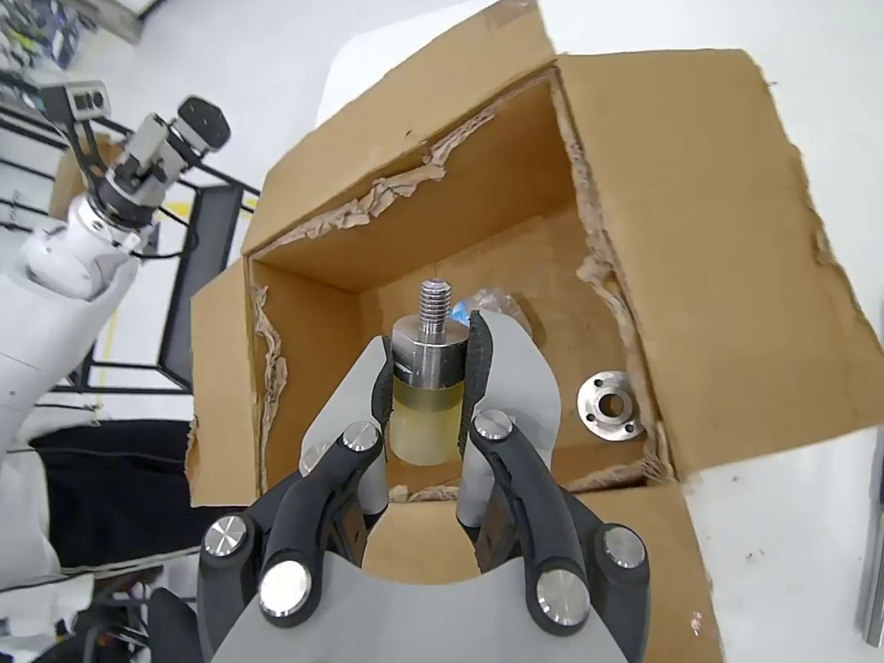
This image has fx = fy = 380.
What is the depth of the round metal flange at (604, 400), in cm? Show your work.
Actual size ~ 5.9 cm
Edge pixels: (596, 373), (617, 442)
Apparent size = sqrt((617 - 596)**2 + (442 - 373)**2) = 72 px
Distance = focal length * actual size / apparent size = 380 * 5.9 / 72 = 31.1 cm
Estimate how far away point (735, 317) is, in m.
0.178
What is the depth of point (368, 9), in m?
1.629
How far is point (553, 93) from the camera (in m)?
0.218
